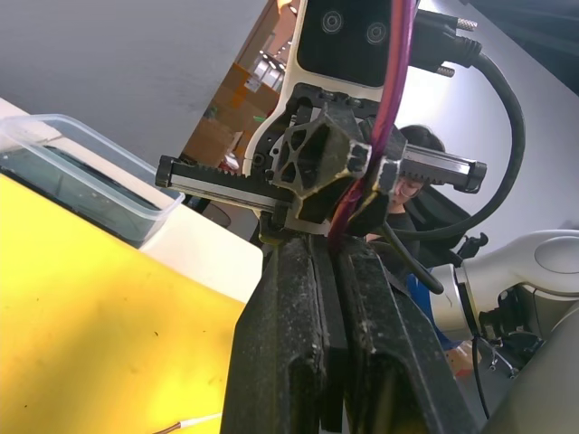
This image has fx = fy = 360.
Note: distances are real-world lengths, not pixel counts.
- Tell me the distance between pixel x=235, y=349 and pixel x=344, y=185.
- Pixel x=344, y=185 lies at a distance from pixel x=235, y=349 of about 1.5 inches.
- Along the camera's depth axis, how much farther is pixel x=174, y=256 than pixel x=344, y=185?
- Pixel x=174, y=256 is more remote from the camera than pixel x=344, y=185 by 15.1 inches.
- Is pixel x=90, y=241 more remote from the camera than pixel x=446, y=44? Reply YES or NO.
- YES
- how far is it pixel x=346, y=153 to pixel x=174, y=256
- The real-world distance between pixel x=346, y=153 and pixel x=174, y=256 is approximately 16.7 inches.
